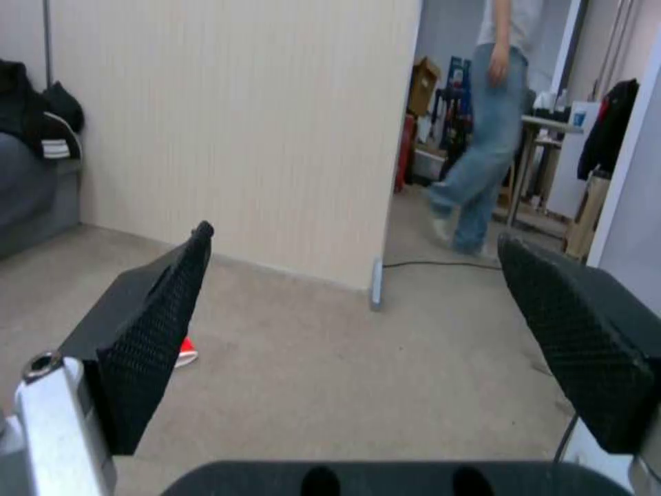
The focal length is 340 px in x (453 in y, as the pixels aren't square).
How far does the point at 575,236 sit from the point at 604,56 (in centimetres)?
303.7

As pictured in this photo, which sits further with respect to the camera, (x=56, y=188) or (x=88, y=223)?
(x=88, y=223)

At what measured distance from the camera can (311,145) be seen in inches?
48.58

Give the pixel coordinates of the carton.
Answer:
(187, 351)

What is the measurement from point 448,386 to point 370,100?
74.4 cm

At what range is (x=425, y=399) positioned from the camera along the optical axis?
863 millimetres

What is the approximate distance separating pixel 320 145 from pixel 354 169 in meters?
0.139

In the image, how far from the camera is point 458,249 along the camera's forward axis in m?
2.072

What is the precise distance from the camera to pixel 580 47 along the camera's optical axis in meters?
4.828

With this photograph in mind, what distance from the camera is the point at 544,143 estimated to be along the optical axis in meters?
4.554

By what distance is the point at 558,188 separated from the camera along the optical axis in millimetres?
4052

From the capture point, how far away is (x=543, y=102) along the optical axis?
8.882ft

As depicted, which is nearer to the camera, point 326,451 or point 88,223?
point 326,451

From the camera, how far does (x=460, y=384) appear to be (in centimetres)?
93.5

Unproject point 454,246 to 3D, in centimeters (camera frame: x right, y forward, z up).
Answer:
(74.5, 210.2, 1.1)

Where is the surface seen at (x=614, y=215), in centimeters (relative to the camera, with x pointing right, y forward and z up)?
(79.1, 95.3, 7.1)

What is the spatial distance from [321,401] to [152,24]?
1.109 meters

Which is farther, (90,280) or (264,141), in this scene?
(264,141)
